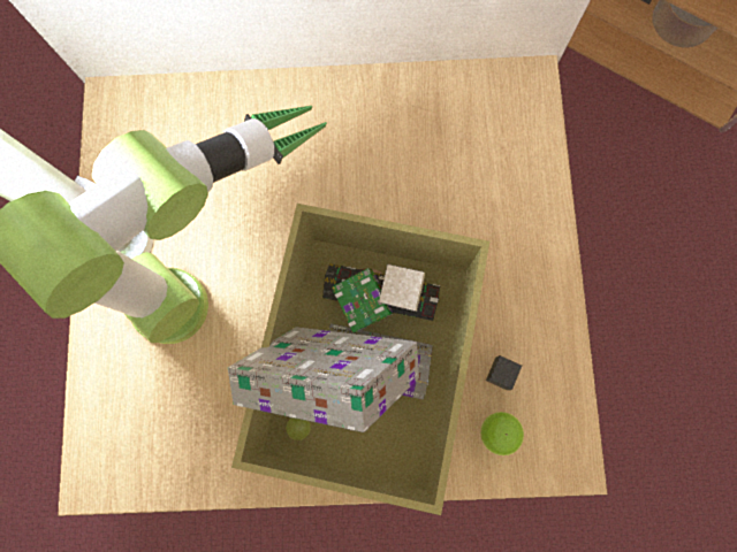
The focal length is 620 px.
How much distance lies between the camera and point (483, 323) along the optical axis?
1.078 m

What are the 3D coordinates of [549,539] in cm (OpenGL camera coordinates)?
(46.3, -67.4, -157.8)

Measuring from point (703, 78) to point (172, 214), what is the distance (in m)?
1.688

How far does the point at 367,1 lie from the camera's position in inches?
39.59

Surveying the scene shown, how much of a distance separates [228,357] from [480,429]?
44.9 centimetres

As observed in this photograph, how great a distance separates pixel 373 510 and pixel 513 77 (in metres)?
1.104

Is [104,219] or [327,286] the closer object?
[104,219]

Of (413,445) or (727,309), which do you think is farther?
(727,309)

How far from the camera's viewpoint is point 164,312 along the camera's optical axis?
3.101ft

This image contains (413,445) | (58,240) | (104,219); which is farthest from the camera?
(413,445)

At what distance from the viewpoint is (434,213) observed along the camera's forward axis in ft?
3.679

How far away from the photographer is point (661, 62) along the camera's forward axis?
1.843 meters

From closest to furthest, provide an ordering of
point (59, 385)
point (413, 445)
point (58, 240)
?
point (58, 240), point (413, 445), point (59, 385)

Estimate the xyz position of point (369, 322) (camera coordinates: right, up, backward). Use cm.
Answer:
(0.1, -7.5, -99.6)

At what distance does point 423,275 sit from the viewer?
3.159 feet

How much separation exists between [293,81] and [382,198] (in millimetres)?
292

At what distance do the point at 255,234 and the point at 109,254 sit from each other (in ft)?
1.450

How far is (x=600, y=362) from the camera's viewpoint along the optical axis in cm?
166.9

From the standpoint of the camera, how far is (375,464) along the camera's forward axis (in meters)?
1.029

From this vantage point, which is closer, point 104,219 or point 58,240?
point 58,240

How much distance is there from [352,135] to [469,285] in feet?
1.228

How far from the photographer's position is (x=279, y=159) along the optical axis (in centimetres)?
91.1

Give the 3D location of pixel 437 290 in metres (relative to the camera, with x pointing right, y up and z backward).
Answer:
(0.115, -0.024, -1.038)
